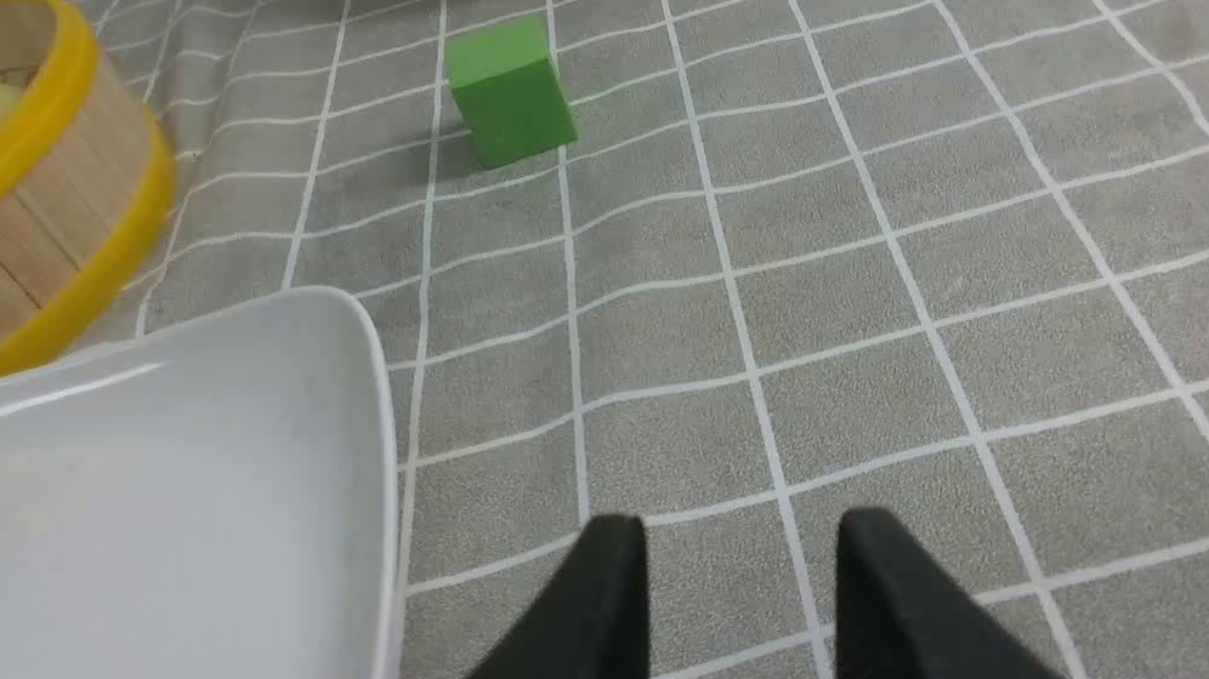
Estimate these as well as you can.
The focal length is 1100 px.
In the image, the basket at (23, 233) is, relative to the cube at (504, 79), on the left.
Looking at the image, the basket at (23, 233) is positioned relative to the cube at (504, 79) in this vertical direction: down.
